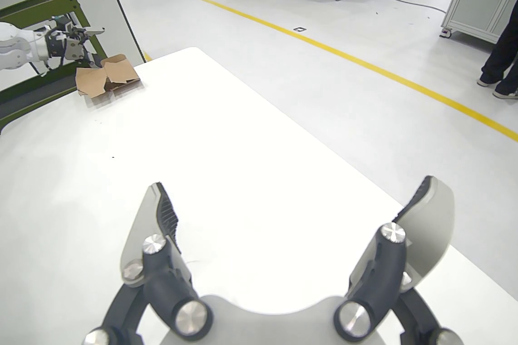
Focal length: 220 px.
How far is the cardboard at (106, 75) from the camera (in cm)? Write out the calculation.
True span ≈ 14.5 cm
Opposite edges: (76, 86), (132, 66)
Span in pixels = √((132 - 76)² + (86 - 66)²) = 59 px
Depth = focal length × true span / span in pixels = 220 × 14.5 / 59 = 54.1 cm
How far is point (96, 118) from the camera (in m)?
0.485
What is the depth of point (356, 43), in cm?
209.8
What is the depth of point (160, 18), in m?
2.175
